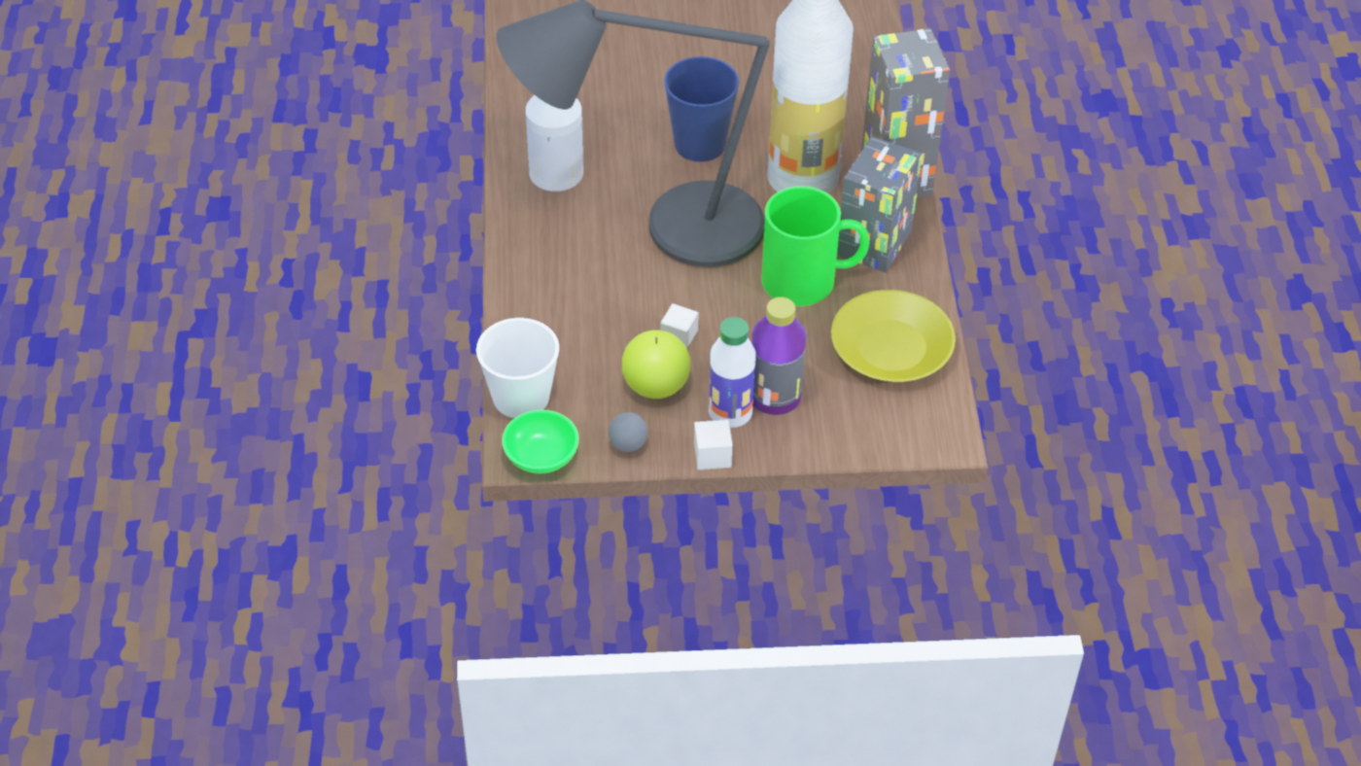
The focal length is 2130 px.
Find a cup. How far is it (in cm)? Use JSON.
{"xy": [518, 365], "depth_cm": 238.3}
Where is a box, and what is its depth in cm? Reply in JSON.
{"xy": [908, 97], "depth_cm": 246.2}
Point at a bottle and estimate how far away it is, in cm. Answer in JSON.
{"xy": [732, 374], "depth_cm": 228.7}
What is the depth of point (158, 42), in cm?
418.6
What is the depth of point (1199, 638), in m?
3.29
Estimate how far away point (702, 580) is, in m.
3.35
